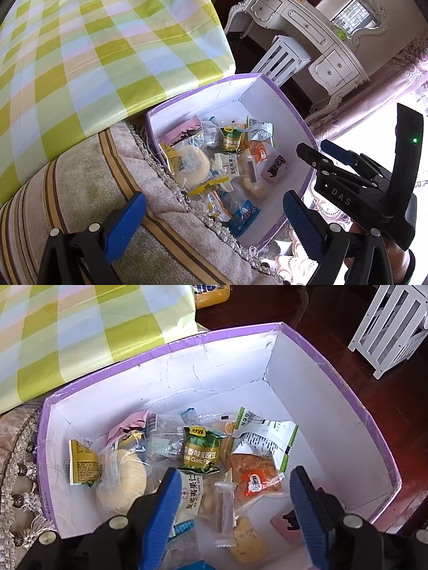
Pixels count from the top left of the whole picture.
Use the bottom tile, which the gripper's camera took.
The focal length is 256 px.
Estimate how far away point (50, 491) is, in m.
0.18
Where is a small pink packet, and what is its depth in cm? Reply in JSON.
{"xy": [285, 523], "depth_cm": 27.3}
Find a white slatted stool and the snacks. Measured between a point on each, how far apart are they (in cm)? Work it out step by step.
White slatted stool: pixel (395, 320), depth ≈ 83.3 cm
Snacks: pixel (196, 469), depth ≈ 27.6 cm
Gap across the image ≈ 80.3 cm
Depth gap = 83.3 - 27.6 = 55.7 cm
Straight-line distance = √(gap across the image² + depth gap²) = √(80.3² + 55.7²) = 97.7 cm
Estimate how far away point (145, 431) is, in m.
0.30
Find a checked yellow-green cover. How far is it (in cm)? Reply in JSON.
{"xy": [43, 303], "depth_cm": 25.7}
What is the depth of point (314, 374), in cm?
29.5
